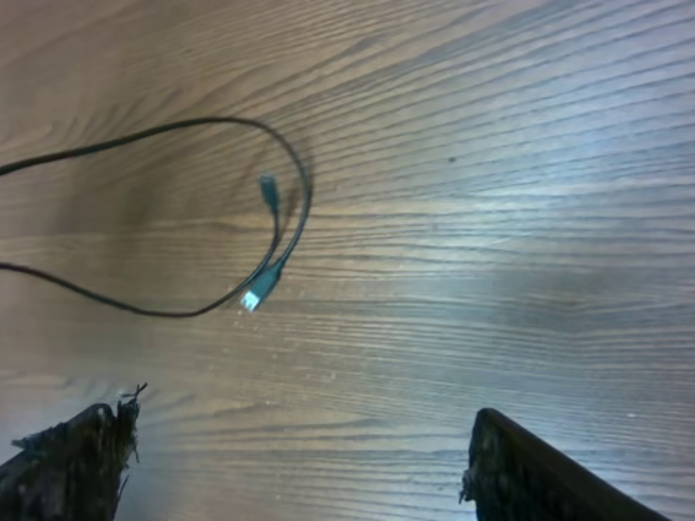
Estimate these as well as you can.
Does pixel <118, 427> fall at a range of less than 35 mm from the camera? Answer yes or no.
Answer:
No
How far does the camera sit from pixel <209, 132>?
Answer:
Around 402 mm
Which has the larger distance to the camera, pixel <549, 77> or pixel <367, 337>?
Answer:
Pixel <367, 337>
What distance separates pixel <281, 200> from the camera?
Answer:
Around 379 mm
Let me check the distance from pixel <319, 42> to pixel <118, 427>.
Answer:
Around 338 mm
